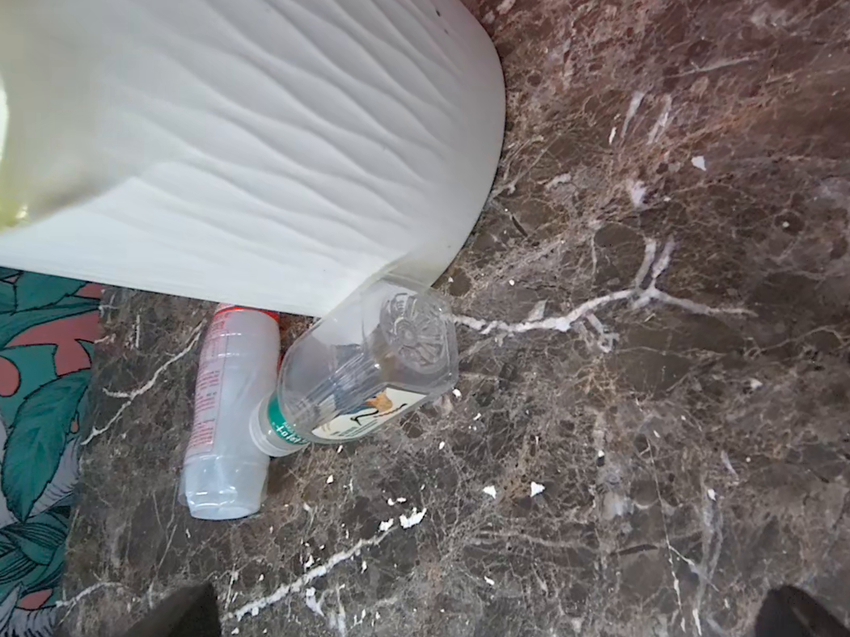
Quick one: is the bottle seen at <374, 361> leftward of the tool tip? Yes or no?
Yes
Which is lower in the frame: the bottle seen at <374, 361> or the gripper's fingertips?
The gripper's fingertips
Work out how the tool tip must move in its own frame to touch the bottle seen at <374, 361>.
Left 5.6 cm, down 6.1 cm, forward 16.9 cm
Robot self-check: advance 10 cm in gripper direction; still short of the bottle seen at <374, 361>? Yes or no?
Yes
